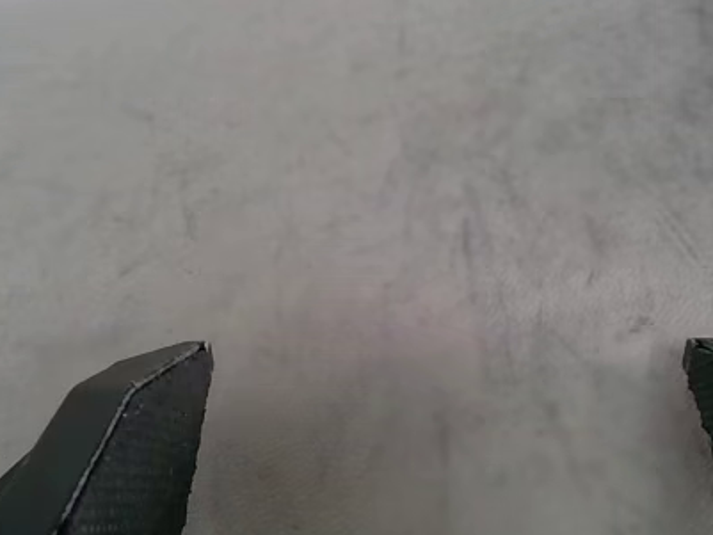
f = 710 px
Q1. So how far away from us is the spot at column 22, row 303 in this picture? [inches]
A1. I'd say 4.3 in.

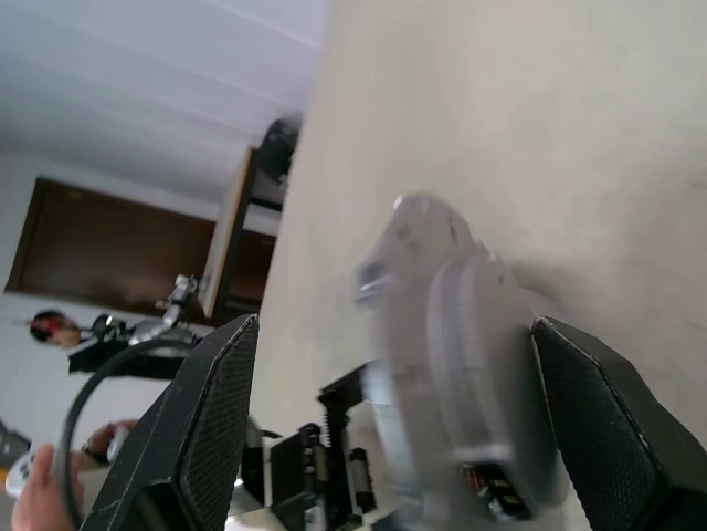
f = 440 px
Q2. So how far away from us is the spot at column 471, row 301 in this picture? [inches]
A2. I'd say 3.6 in.

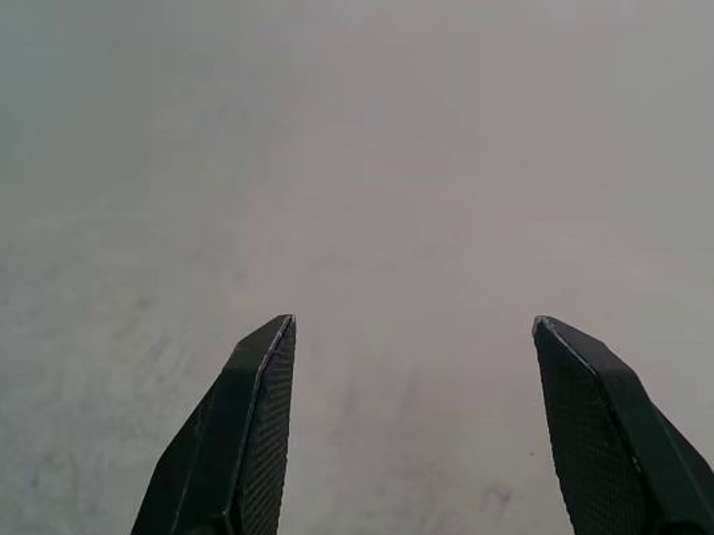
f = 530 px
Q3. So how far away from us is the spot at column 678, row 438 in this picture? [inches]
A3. I'd say 2.8 in.

